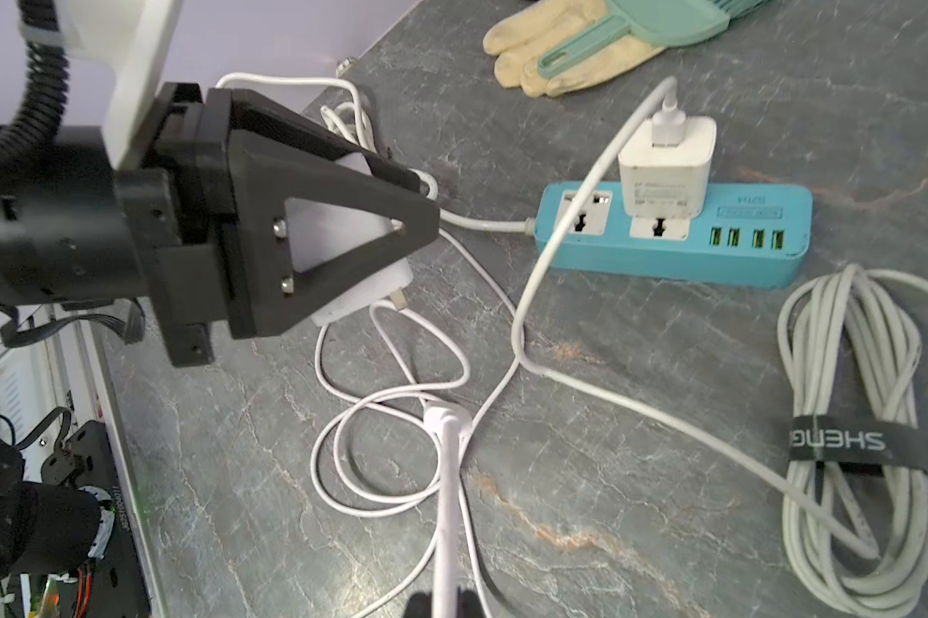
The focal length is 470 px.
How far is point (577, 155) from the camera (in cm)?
37.2
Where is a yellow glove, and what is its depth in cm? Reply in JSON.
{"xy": [574, 7], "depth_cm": 42.4}
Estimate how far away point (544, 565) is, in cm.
27.5
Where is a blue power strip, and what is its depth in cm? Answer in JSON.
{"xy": [743, 245], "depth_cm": 27.4}
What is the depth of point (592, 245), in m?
0.309
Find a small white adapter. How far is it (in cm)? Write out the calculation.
Pixel: (668, 150)
Edge pixels: (654, 218), (675, 102)
Size in pixels = sqrt((675 - 654)^2 + (218 - 102)^2) = 118 px
Actual size ≈ 6.7 cm
Depth = focal length * actual size / size in pixels = 470 * 6.7 / 118 = 26.7 cm
